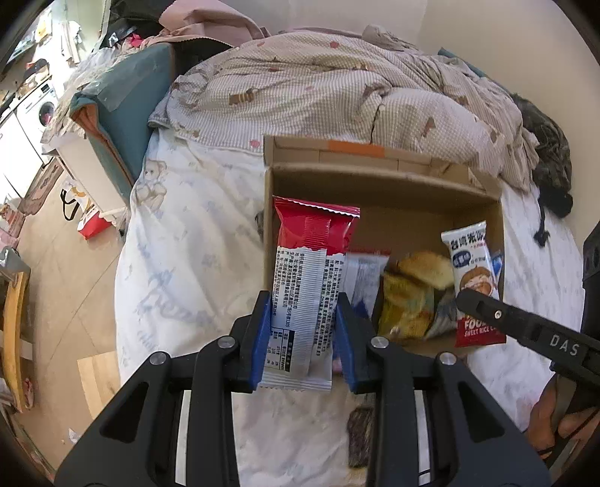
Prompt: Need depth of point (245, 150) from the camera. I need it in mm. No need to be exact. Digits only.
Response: 423

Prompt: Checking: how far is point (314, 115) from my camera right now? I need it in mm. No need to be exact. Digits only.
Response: 423

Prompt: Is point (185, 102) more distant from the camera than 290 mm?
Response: Yep

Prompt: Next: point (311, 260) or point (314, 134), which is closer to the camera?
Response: point (311, 260)

